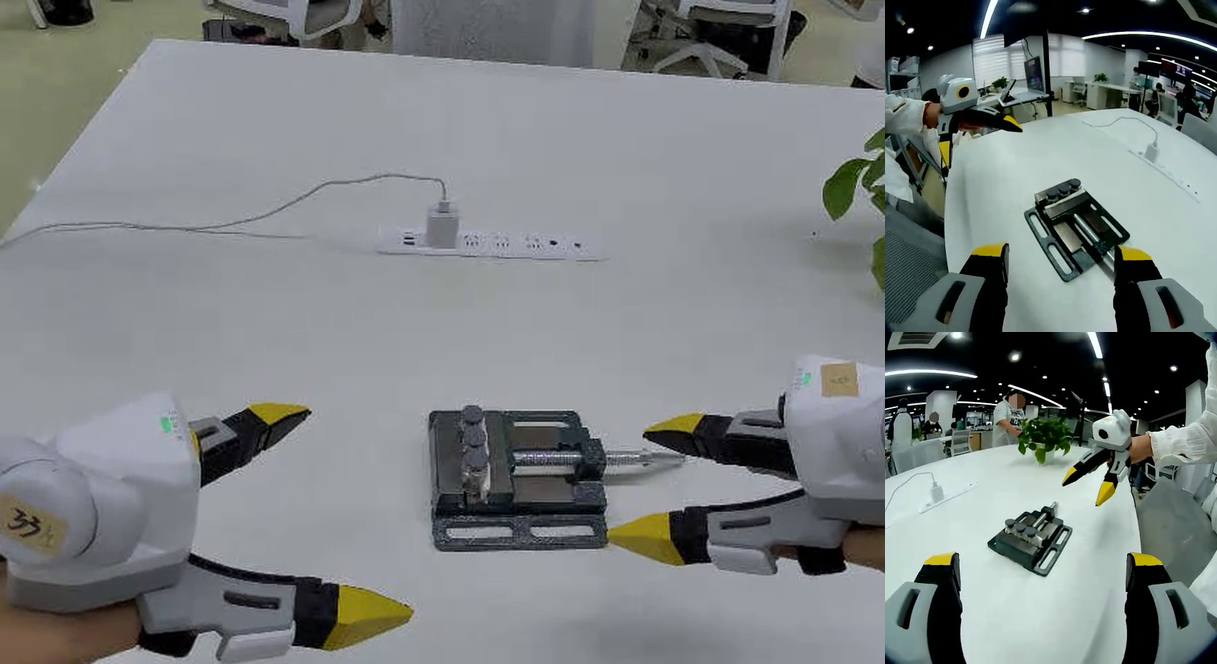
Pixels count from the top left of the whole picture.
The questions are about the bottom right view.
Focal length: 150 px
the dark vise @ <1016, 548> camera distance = 0.23 m
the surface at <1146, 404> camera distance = 3.63 m
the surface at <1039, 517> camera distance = 0.33 m
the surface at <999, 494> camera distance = 0.47 m
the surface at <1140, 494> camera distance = 2.46 m
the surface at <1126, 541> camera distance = 0.33 m
